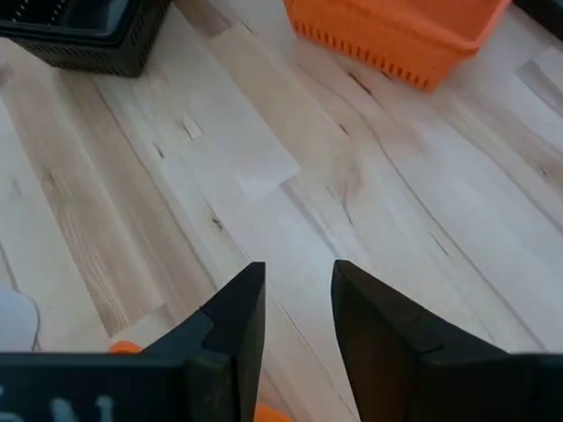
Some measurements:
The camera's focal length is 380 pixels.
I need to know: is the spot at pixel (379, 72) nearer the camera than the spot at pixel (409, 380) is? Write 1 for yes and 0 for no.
0
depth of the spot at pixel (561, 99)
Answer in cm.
29.1 centimeters
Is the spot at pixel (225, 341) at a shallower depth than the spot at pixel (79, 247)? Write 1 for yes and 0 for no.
1
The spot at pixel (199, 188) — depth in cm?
28.1 centimeters
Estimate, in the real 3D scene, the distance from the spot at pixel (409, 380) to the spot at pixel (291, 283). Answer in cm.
19.5 centimeters
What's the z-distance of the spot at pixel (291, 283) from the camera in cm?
25.3 centimeters
